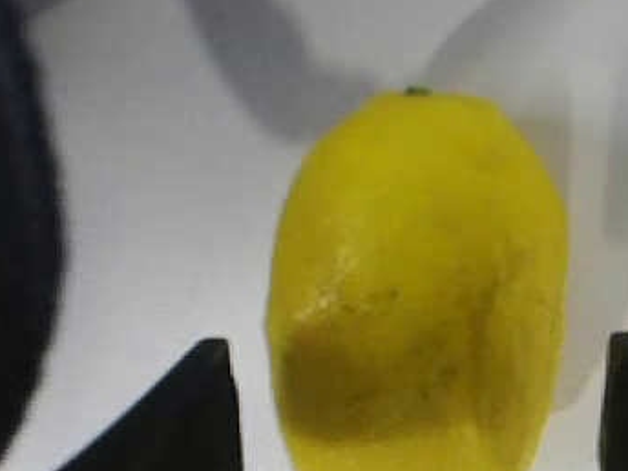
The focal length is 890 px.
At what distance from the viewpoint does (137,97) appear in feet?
0.677

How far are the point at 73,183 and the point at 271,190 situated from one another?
0.055 metres

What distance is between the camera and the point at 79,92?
21.6 cm

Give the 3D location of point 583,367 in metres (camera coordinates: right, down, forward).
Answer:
(0.047, 0.023, 0.154)

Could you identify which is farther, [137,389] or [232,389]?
[137,389]

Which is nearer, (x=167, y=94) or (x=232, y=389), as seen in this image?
(x=232, y=389)

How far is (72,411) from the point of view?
0.218 m

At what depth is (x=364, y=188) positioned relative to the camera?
5.38 inches

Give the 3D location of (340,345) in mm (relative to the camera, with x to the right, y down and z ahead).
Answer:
(4, 17, 137)

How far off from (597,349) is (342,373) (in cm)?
4.8

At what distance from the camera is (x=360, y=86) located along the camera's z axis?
177 millimetres

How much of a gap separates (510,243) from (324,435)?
0.041 metres

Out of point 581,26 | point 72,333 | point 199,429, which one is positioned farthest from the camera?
point 72,333

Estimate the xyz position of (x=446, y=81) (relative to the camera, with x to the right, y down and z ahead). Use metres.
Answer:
(0.025, -0.029, 0.167)

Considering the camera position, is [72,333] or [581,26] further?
[72,333]

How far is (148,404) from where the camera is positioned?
0.329ft

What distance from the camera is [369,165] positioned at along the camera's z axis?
0.454 feet

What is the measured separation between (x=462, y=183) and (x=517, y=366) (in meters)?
0.030

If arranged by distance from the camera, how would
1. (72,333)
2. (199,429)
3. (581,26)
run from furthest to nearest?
(72,333) → (581,26) → (199,429)

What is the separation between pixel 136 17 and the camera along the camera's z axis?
0.674 feet

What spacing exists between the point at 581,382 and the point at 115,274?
0.109m

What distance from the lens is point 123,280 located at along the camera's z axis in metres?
0.210

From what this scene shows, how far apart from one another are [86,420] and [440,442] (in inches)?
4.22
